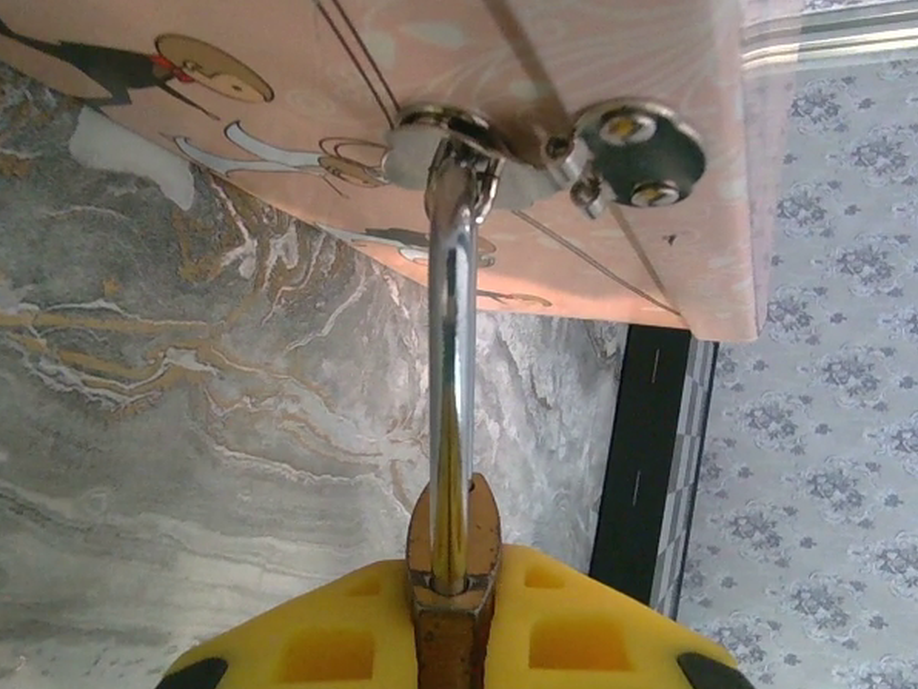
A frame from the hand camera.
Is the pink tin @ (245, 65) higher or lower than the gripper's aim point in the wrist camera, and by what distance, in inches? Use signs: + is down. -> -2.9
The pink tin @ (245, 65) sits on which side of the fingers, left or right? -> left
